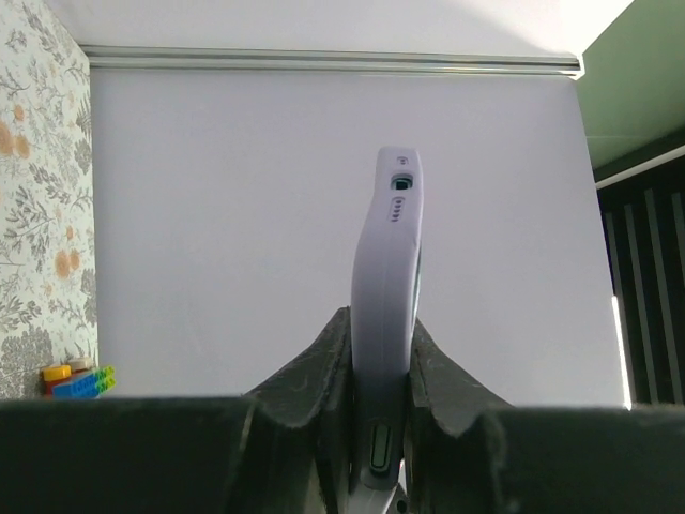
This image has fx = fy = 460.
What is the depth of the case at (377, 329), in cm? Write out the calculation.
Physical size ~ 1.3 cm
Edges: (351, 328), (413, 332)
Apparent size = sqrt((413 - 351)**2 + (332 - 328)**2) = 62 px
Depth = focal length * physical size / apparent size = 460 * 1.3 / 62 = 9.6 cm
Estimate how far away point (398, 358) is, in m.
0.094
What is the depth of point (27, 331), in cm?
52.0
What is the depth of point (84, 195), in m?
0.701
